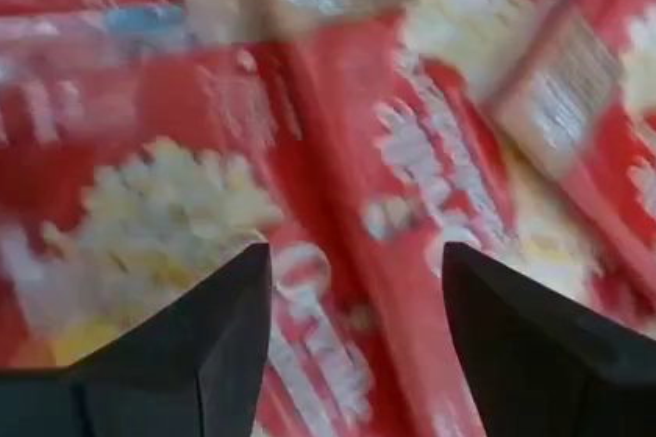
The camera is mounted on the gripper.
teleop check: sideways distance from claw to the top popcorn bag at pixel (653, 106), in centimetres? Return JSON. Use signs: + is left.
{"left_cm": -9.7}
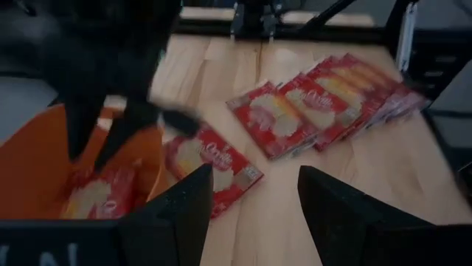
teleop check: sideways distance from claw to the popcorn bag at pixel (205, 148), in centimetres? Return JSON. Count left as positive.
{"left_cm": 6.6}
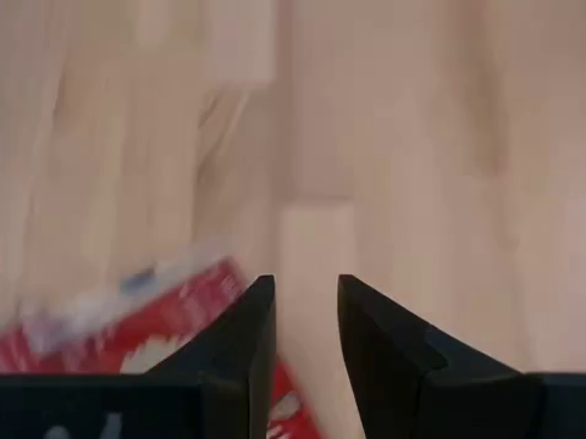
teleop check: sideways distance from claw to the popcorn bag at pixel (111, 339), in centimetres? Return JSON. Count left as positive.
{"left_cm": 9.3}
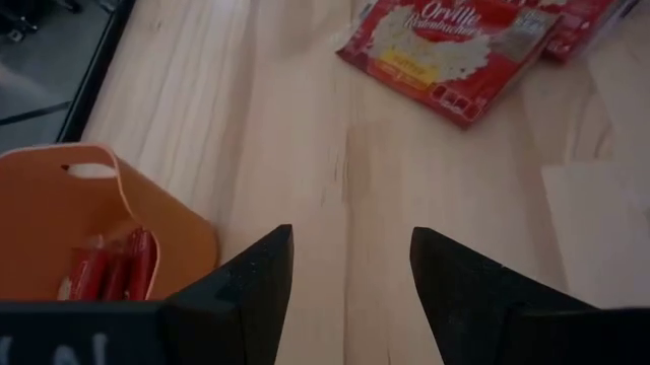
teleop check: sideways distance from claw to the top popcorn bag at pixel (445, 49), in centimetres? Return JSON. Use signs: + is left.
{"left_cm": -8.7}
